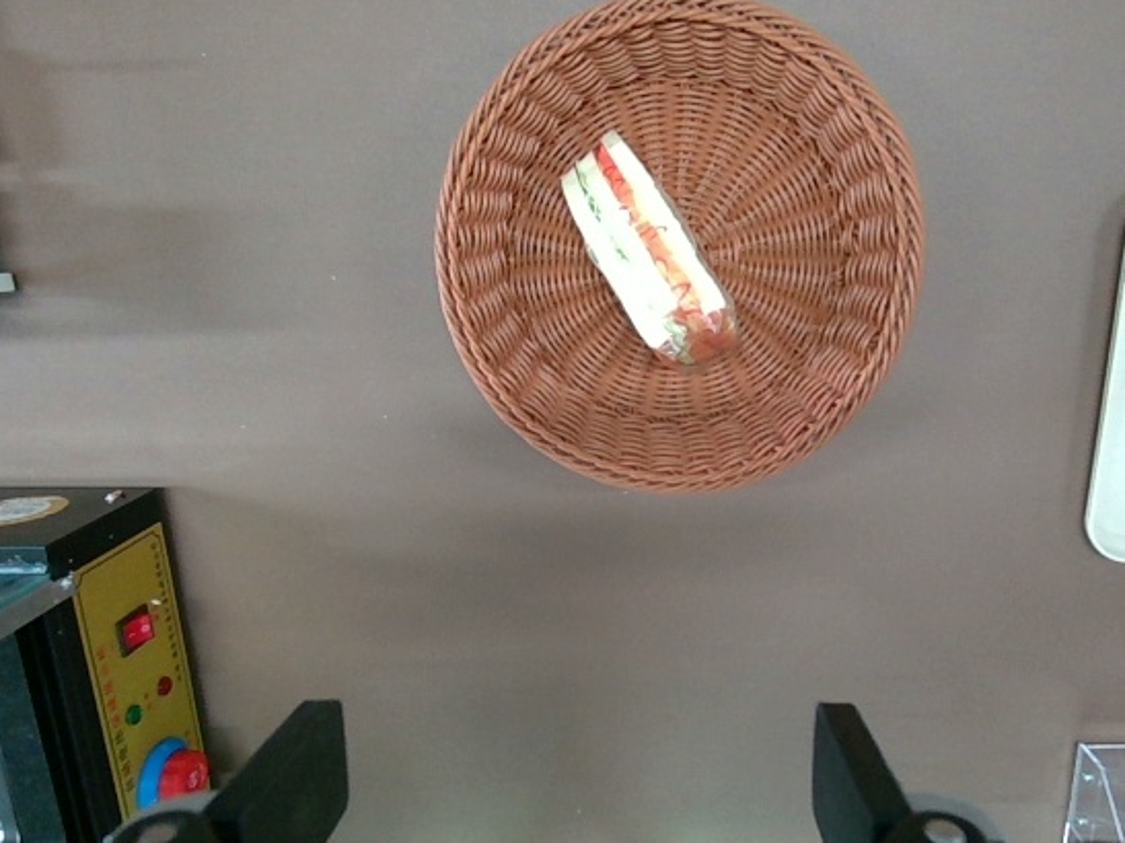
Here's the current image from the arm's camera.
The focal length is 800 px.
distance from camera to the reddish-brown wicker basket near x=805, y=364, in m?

I'd estimate 0.532 metres.

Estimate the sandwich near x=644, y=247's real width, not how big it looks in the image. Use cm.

I'd estimate 5.2 centimetres.

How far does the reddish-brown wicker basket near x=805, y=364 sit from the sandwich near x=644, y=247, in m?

My estimate is 0.153 metres.

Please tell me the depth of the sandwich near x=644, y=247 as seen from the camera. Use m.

About 0.437 metres.

